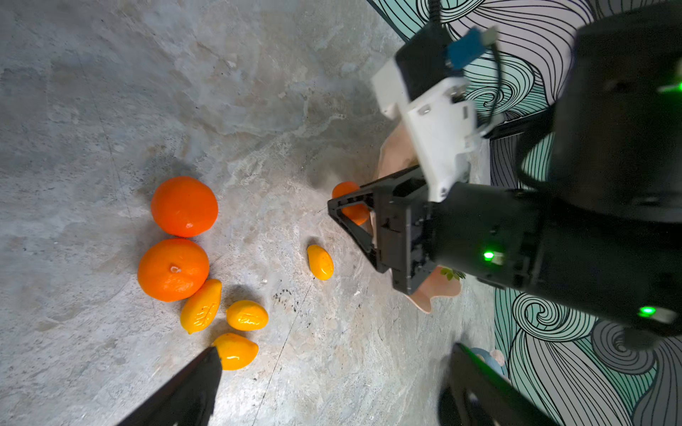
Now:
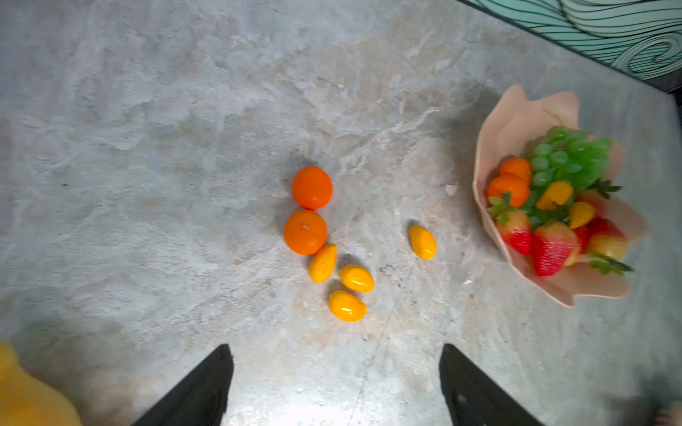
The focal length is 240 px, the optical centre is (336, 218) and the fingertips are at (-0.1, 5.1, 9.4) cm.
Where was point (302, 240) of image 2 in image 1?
[170, 285]
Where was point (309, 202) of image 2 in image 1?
[182, 230]
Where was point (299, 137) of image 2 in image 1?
[166, 127]
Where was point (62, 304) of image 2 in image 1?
out of view
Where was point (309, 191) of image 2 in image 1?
[182, 215]
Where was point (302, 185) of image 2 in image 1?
[170, 206]
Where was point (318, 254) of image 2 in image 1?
[194, 297]
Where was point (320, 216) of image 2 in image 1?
[198, 244]
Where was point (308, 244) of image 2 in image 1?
[179, 288]
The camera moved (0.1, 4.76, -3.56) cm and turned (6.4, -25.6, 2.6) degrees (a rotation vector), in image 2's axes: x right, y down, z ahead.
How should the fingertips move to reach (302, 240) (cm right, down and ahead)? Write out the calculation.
Match in image 1: (170, 285)
Lens distortion: small
Corrected for the turn = (170, 285) rotated by (-6.4, 25.6, -2.6) degrees = (298, 305)
Shift in y = 305 - 240 = 65 px
Pixels from centre = 305 - 218 = 87 px
Depth = (focal length * move down - pixels from centre * move ahead) / shift = (240 * 4.76 - 87 * (-3.56)) / 65 = (1142.4 - (-309.72)) / 65 = 1452.12 / 65 = 22.3 cm
Right of the camera: about -3.1 cm
Down from the camera: about 1.9 cm
Offset = (right, down, depth) - fingertips = (-3.1, 1.9, 22.3) - (-0.1, 5.1, 9.4) = (-3.0, -3.2, 12.9) cm
Would closing now pinch that exact spot? no
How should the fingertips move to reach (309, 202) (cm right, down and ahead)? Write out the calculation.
Match in image 1: (182, 230)
Lens distortion: small
Corrected for the turn = (182, 230) rotated by (-6.4, 25.6, -2.6) degrees = (306, 257)
Shift in y = 257 - 202 = 55 px
Pixels from centre = 257 - 218 = 39 px
Depth = (focal length * move down - pixels from centre * move ahead) / shift = (240 * 4.76 - 39 * (-3.56)) / 55 = (1142.4 - (-138.84)) / 55 = 1281.24 / 55 = 23.3 cm
Right of the camera: about -2.5 cm
Down from the camera: about -1.4 cm
Offset = (right, down, depth) - fingertips = (-2.5, -1.4, 23.3) - (-0.1, 5.1, 9.4) = (-2.4, -6.5, 13.9) cm
Would closing now pinch that exact spot? no
